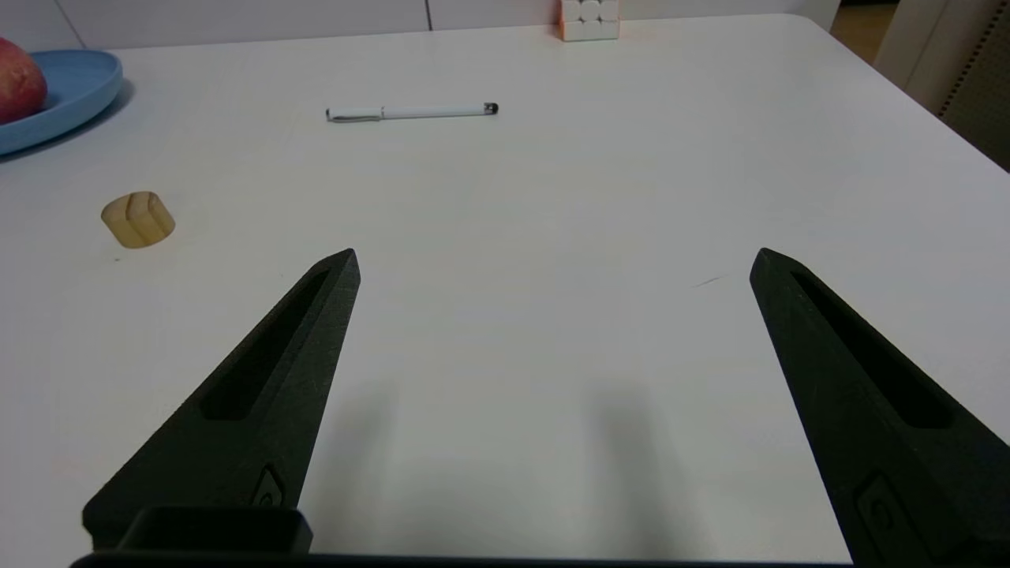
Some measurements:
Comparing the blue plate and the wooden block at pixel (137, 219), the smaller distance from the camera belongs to the wooden block.
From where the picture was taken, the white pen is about 42 centimeters away.
